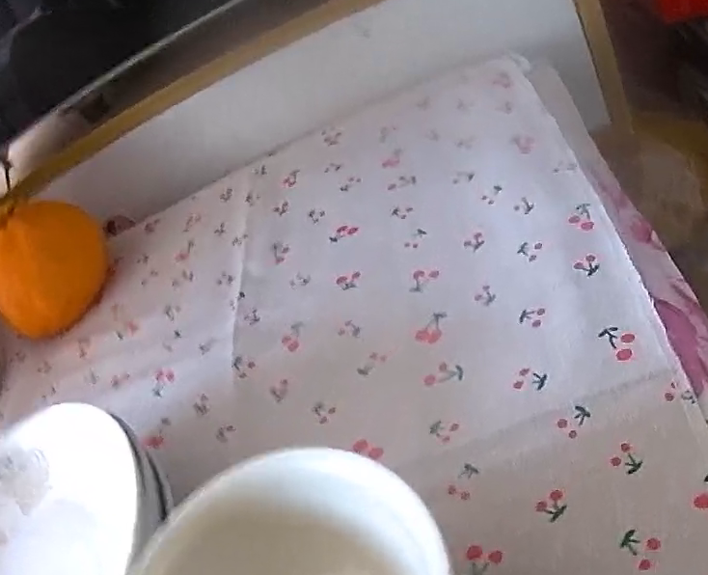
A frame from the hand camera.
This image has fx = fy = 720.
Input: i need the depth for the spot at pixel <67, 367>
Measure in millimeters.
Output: approximately 460 mm
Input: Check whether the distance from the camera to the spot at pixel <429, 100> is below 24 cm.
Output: no
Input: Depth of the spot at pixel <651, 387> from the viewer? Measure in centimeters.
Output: approximately 24.5 cm
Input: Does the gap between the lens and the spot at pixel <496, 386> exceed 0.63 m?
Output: no
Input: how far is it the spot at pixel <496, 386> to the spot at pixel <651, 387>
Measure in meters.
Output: approximately 0.063 m
